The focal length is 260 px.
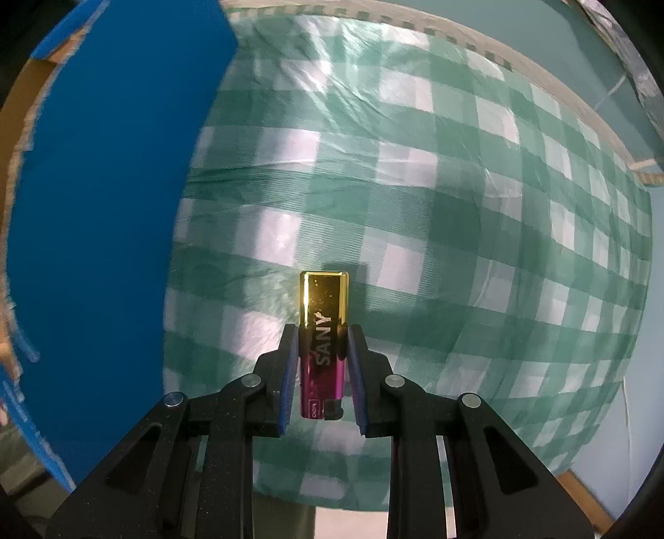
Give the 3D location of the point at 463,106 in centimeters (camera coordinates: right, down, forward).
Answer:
(9.3, -10.6, 12.5)

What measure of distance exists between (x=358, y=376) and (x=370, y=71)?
172mm

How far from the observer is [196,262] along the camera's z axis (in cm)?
14.0

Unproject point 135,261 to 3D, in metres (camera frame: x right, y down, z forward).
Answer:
(-0.095, -0.004, 0.106)

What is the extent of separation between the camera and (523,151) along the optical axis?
0.123 m

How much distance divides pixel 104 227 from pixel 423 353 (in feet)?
0.574

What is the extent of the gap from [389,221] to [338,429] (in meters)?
0.130

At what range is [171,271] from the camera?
0.463ft

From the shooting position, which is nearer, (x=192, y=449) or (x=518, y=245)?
(x=192, y=449)

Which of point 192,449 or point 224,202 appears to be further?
point 224,202

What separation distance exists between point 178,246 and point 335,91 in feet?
0.446

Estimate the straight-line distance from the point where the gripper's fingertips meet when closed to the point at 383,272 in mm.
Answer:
47

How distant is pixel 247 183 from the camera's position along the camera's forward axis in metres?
0.136

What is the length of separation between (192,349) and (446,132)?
0.687ft

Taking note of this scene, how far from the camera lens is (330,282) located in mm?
114

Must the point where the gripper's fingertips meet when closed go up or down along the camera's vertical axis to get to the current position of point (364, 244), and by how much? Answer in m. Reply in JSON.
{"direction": "up", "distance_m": 0.049}

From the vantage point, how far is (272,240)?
0.137 metres

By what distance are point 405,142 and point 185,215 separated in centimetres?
13.8

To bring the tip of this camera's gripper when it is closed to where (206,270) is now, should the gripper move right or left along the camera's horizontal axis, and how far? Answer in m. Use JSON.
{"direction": "left", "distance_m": 0.068}

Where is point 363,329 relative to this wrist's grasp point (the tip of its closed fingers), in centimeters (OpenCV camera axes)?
(2.2, -0.3, 0.7)

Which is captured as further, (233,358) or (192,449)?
(233,358)

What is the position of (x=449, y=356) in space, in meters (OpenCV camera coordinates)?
(0.076, 0.053, 0.134)

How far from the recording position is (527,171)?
12.3cm

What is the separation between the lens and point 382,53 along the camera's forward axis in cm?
12.5

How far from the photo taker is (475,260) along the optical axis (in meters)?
0.130
